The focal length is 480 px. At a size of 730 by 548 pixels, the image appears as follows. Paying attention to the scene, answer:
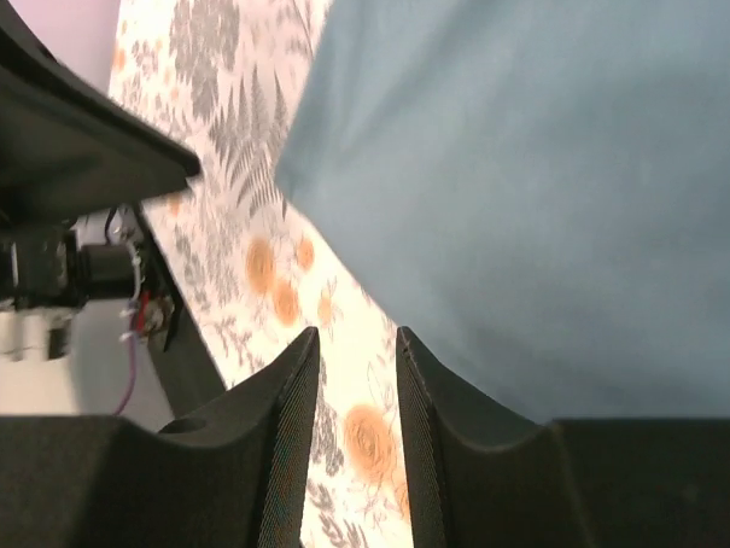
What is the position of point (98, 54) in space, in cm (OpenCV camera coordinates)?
(-35.8, -29.4, 62.8)

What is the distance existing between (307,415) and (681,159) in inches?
5.13

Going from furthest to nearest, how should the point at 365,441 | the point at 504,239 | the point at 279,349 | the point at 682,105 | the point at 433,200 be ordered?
the point at 279,349
the point at 365,441
the point at 433,200
the point at 504,239
the point at 682,105

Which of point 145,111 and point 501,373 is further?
point 145,111

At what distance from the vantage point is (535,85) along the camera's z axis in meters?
0.173

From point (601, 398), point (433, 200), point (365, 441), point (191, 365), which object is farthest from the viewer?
point (191, 365)

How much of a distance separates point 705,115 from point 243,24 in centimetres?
30.9

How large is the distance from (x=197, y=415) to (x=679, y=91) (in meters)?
0.157

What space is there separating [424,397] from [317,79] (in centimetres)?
22.9

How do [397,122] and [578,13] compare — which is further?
[397,122]

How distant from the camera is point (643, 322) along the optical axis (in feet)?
0.492

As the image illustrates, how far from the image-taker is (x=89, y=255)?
1.558 ft

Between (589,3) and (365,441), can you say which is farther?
(365,441)

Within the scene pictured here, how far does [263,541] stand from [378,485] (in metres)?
0.192

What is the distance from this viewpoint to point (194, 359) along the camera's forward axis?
0.432 meters

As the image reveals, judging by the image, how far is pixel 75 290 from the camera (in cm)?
45.9

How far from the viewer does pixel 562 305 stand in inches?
6.65

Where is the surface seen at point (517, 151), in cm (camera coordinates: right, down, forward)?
(5.8, -4.6, 18.0)

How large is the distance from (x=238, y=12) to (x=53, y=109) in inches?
8.39

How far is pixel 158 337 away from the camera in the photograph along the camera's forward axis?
0.497 meters

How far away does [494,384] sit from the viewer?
0.193 meters

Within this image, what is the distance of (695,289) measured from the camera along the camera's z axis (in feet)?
0.457

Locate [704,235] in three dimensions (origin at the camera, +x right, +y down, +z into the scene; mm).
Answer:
(99, -11, 137)
